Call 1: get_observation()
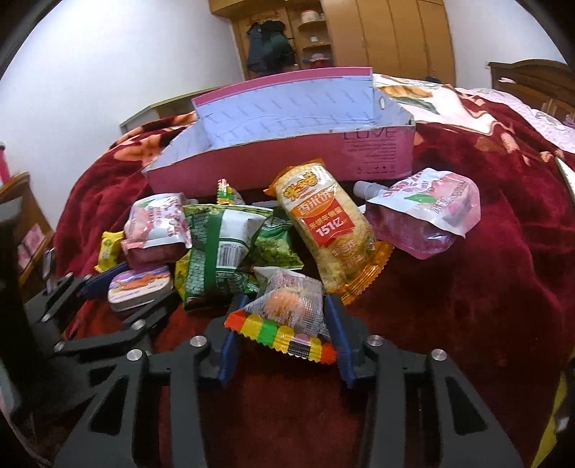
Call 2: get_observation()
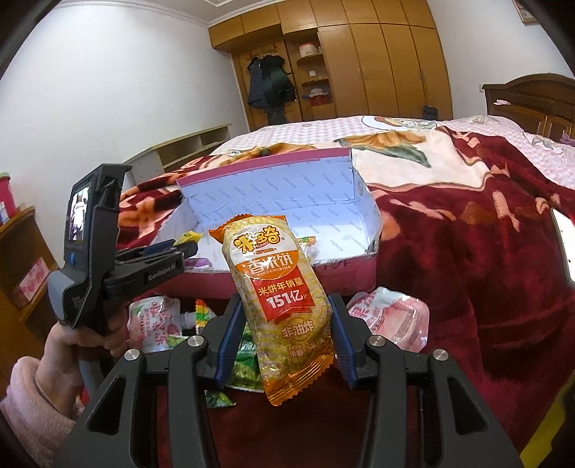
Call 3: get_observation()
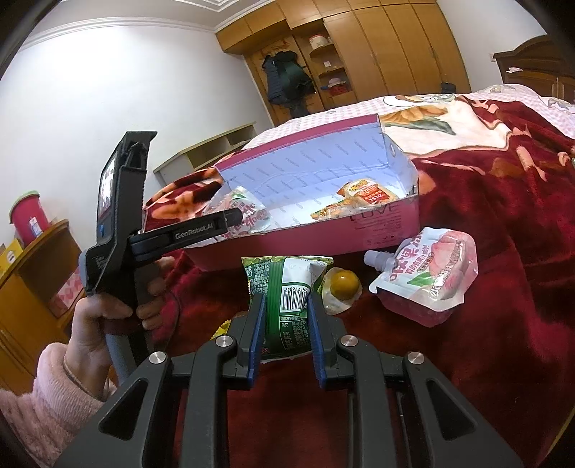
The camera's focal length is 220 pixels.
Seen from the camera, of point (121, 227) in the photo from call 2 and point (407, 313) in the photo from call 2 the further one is point (121, 227) in the photo from call 2.
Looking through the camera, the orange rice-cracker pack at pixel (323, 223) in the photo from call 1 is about 5 in away.
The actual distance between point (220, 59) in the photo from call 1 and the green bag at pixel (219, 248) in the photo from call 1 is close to 127 in.
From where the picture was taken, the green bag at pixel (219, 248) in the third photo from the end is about 5 in away.
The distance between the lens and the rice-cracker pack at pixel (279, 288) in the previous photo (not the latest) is 4 in.
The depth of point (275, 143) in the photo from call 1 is 6 in.
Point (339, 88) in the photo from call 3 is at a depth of 94 in.
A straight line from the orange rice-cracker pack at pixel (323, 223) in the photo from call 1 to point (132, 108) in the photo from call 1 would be 75 in long.
